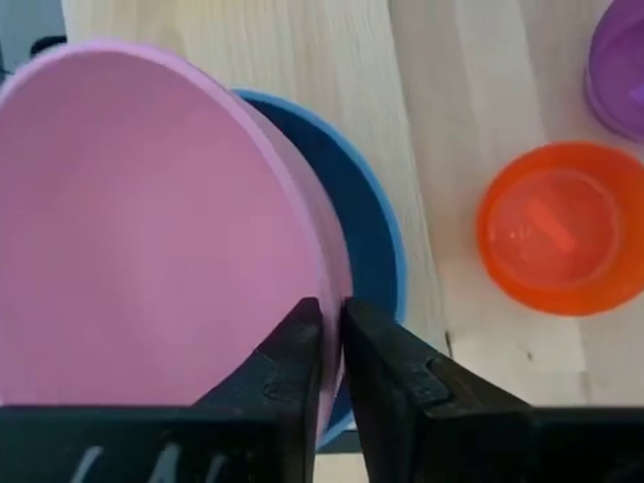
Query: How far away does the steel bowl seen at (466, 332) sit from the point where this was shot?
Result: This photo doesn't show any steel bowl.
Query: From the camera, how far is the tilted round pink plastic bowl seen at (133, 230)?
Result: around 6.0 inches
